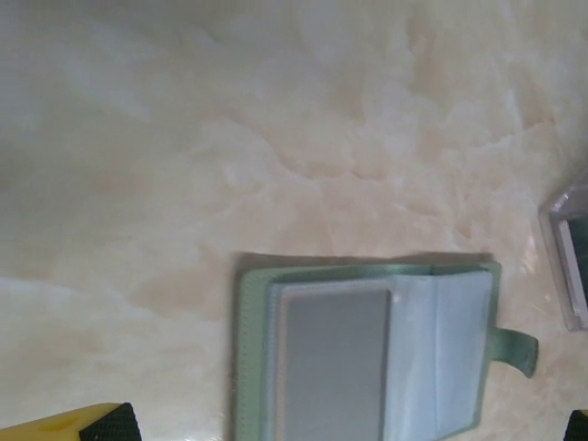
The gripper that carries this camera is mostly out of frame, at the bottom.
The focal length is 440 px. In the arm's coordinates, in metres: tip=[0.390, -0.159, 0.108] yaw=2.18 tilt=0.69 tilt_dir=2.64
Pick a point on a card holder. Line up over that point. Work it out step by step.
Card holder: at (253, 382)
Spot straight below the gripper: (208, 325)
Offset right in the picture ≈ 0.016 m
Offset up in the picture ≈ -0.026 m
Picture right, in the arm's axes = (cos(yaw), sin(yaw)) = (cos(2.18), sin(2.18)) = (-0.572, 0.820)
Picture up, in the arm's axes = (-sin(yaw), cos(yaw)) = (-0.820, -0.572)
Move = offset right · picture right + offset up · picture up = 0.016 · (-0.572, 0.820) + (-0.026) · (-0.820, -0.572) = (0.012, 0.028) m
Goal = tip + move = (0.390, -0.159) + (0.012, 0.028) = (0.402, -0.131) m
Distance to move = √(0.012² + 0.028²) = 0.030 m
Already lined up (within 0.02 m)? 0.030 ≥ 0.02, so no
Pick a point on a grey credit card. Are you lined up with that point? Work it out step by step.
Grey credit card: at (333, 382)
Spot straight below the gripper: (208, 325)
Offset right in the picture ≈ 0.050 m
Offset up in the picture ≈ -0.033 m
Picture right, in the arm's axes = (cos(yaw), sin(yaw)) = (cos(2.18), sin(2.18)) = (-0.572, 0.820)
Picture up, in the arm's axes = (-sin(yaw), cos(yaw)) = (-0.820, -0.572)
Move = offset right · picture right + offset up · picture up = 0.050 · (-0.572, 0.820) + (-0.033) · (-0.820, -0.572) = (-0.002, 0.060) m
Goal = tip + move = (0.390, -0.159) + (-0.002, 0.060) = (0.388, -0.099) m
Distance to move = √((-0.002)² + 0.060²) = 0.060 m
Lined up (within 0.02 m)? 0.060 ≥ 0.02, so no
